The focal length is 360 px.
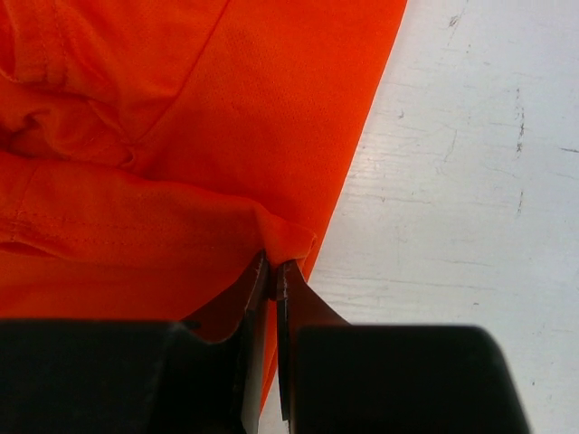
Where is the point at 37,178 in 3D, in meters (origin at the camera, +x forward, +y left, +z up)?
(0.146, 0.105, 0.018)

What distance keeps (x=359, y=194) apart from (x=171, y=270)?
9.9 centimetres

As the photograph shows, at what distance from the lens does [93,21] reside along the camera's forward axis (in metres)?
0.139

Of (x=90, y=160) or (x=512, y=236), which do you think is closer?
(x=90, y=160)

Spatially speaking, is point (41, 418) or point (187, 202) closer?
point (41, 418)

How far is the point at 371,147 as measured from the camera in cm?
17.8

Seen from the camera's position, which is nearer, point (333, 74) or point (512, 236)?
point (333, 74)

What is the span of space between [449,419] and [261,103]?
147mm

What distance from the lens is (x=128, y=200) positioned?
15.0cm

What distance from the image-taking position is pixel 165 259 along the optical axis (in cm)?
15.8

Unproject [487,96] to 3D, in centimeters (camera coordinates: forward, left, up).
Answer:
(18.2, -10.2, 6.6)

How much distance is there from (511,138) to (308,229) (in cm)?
12.2

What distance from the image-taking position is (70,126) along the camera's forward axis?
14.5 centimetres

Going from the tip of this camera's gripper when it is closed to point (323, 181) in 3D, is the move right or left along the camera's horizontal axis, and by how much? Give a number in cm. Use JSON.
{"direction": "right", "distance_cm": 2.2}

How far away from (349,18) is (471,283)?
15.3cm

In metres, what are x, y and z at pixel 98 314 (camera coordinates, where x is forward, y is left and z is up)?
(0.161, 0.088, -0.042)

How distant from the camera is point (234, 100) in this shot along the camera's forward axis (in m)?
0.155

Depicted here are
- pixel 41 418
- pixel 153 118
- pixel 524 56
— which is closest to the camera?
pixel 41 418

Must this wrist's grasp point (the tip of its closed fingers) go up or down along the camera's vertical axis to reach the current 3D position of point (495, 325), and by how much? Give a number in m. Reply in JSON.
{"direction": "down", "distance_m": 0.044}

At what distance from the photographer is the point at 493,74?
0.181 meters

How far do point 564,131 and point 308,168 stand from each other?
0.482 feet

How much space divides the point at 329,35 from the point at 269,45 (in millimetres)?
28

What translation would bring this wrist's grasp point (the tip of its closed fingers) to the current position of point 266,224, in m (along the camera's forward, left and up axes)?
(0.002, 0.004, 0.016)

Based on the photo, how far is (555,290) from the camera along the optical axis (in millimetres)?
207

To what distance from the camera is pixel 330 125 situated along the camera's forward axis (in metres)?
0.163

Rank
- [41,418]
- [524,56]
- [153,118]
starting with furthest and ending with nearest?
[524,56]
[153,118]
[41,418]

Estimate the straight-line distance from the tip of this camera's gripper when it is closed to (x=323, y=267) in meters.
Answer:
0.044
